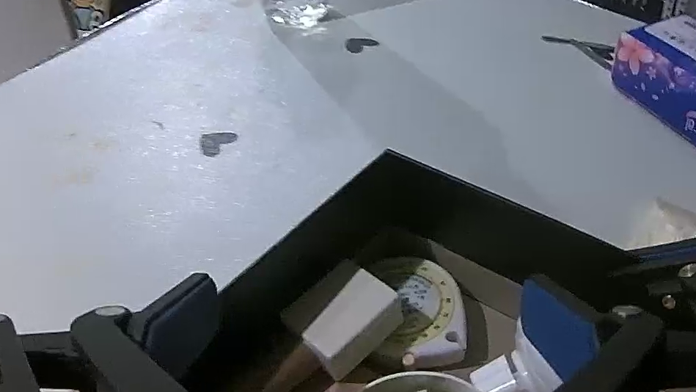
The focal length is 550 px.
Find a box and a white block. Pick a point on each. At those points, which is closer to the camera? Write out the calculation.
Box: at (690, 74), depth: about 32.0 cm
White block: at (348, 313), depth: about 20.4 cm
Compare the depths: 20.4 < 32.0
Closer to the camera: white block
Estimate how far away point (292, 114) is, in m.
0.38
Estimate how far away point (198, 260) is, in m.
0.28
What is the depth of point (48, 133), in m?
0.37
